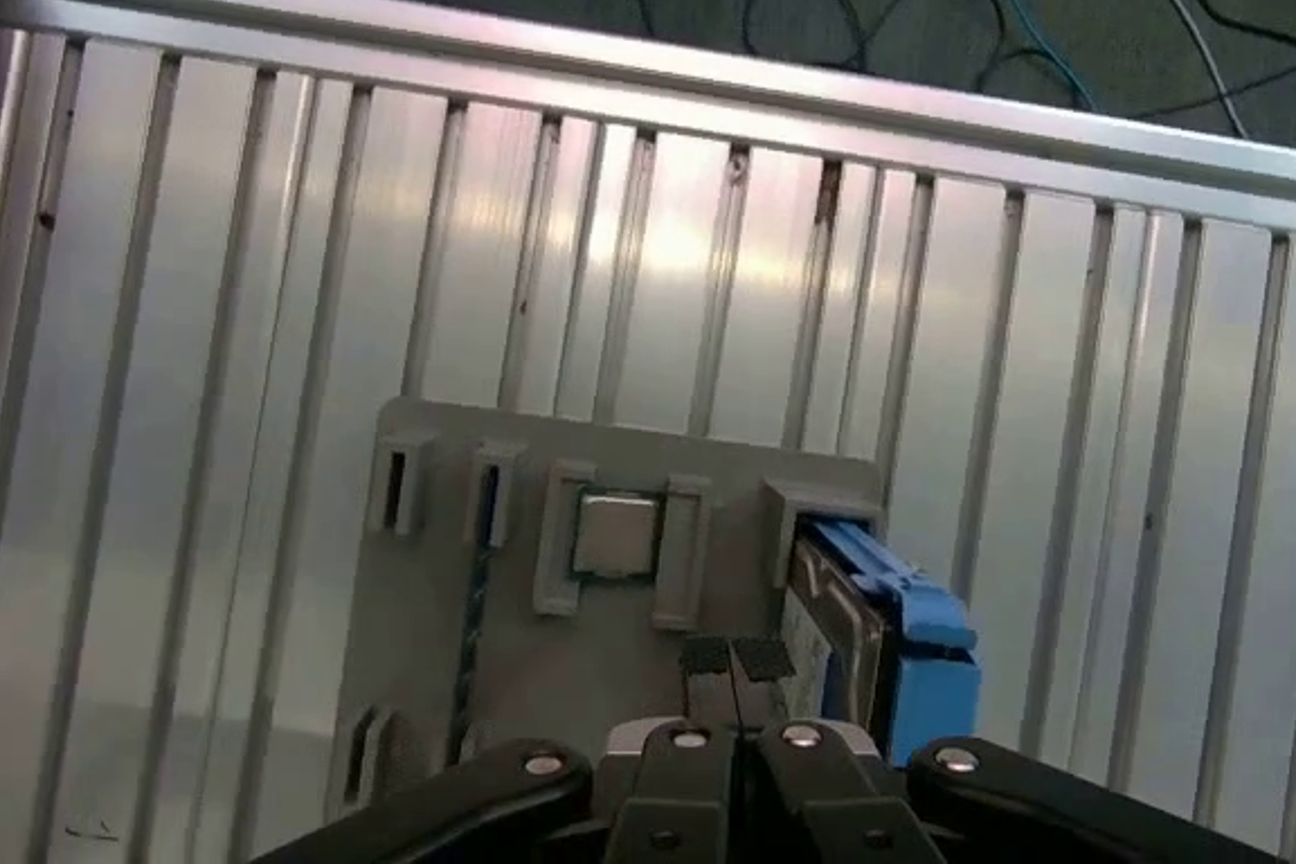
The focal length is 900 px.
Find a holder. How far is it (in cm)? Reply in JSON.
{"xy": [635, 471], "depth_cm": 36.0}
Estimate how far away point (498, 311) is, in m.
0.37
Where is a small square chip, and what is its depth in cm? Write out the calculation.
Position in the image: (615, 534)
Edges: (611, 578), (619, 495)
Size in pixels = √((619 - 611)² + (578 - 495)²) = 83 px
Physical size ≈ 3.3 cm
Depth = focal length × physical size / size in pixels = 900 × 3.3 / 83 = 35.8 cm
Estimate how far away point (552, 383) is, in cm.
37.1
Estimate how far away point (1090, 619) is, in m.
0.38
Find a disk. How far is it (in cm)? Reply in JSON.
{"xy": [878, 628], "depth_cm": 22.0}
